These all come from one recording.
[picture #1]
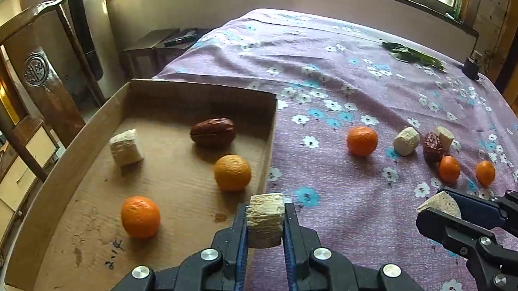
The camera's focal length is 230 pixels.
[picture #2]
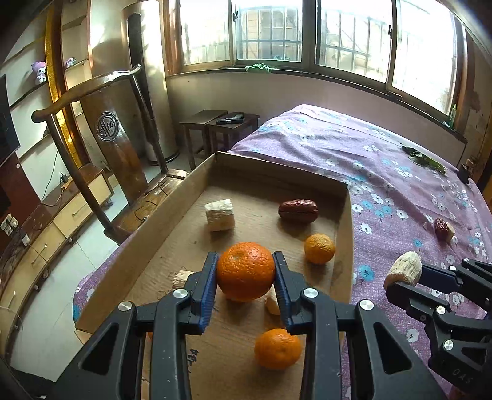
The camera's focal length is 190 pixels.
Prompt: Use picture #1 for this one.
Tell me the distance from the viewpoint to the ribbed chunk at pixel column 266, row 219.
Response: Roughly 10.3 cm from the viewpoint.

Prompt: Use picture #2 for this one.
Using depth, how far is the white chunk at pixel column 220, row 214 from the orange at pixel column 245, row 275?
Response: I get 10.9 cm.

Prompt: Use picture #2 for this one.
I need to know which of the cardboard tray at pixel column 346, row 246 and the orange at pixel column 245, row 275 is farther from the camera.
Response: The farther one is the cardboard tray.

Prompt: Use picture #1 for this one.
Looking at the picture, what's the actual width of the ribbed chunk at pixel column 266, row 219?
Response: Around 1.8 cm across.

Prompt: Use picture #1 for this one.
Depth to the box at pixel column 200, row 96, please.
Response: Roughly 26.7 cm from the viewpoint.

